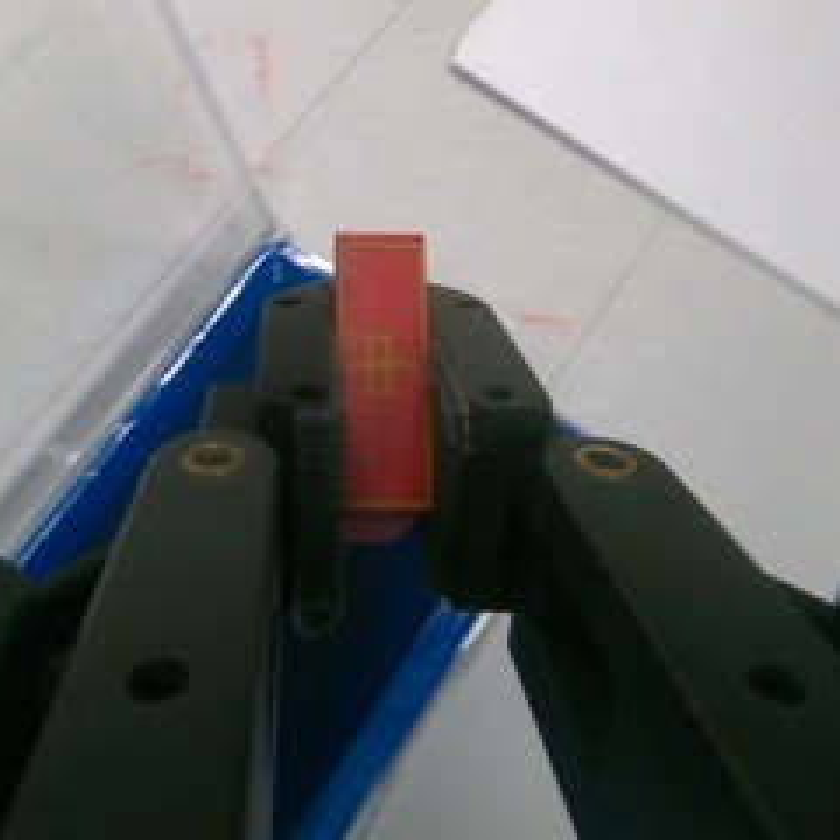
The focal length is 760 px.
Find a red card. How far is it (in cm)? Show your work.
Location: (379, 257)
Opposite edges: (383, 236), (383, 509)
Span in the image = 509 - 236 = 273 px
Actual span ≈ 3.7 cm
Depth = focal length * actual span / span in the image = 760 * 3.7 / 273 = 10.3 cm
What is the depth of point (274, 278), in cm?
16.8
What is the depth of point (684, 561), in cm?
6.6
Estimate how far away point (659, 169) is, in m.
0.20
